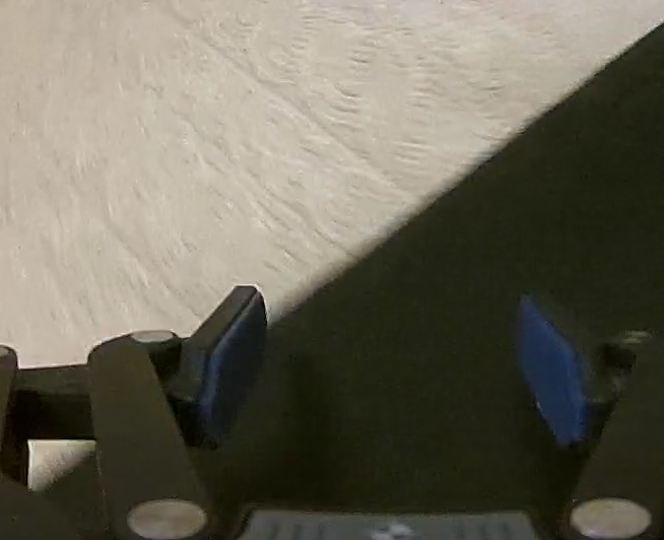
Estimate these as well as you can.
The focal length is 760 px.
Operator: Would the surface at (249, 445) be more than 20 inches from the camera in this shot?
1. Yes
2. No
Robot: 2.
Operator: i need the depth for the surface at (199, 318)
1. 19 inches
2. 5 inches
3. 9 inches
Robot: 3.
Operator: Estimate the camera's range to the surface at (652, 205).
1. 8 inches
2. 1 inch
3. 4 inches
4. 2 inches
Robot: 1.
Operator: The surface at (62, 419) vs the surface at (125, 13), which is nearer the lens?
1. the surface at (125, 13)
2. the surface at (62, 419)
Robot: 2.
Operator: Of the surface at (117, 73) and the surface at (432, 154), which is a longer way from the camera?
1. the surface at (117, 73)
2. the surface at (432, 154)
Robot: 1.
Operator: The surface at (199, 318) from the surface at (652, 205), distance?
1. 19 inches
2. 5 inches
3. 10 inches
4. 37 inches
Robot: 2.
